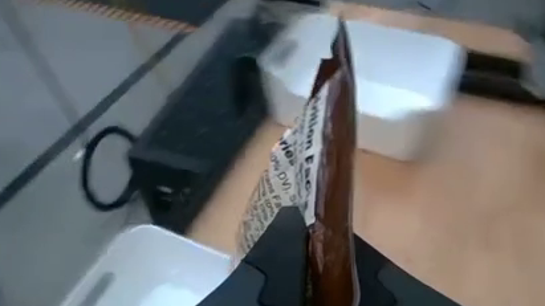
(1) Given the packet at x=325, y=142 and the point at x=504, y=300, return the one farther from the camera.
(A) the point at x=504, y=300
(B) the packet at x=325, y=142
Solution: (A)
(2) Estimate the camera's range to the point at x=452, y=235.
(A) 40.7cm
(B) 14.1cm
(C) 8.3cm
(D) 23.9cm
Solution: (A)
(3) Could you figure out which of the point at x=301, y=252 and the point at x=113, y=118 is farther away?
(A) the point at x=301, y=252
(B) the point at x=113, y=118
Solution: (B)
(4) Would you say the point at x=118, y=196 sits under 100cm away from the camera?
(A) No
(B) Yes
Solution: (A)
(5) Compare the depth of the point at x=166, y=282 and the point at x=47, y=134; which is closer to the camera?
(A) the point at x=166, y=282
(B) the point at x=47, y=134
Solution: (A)
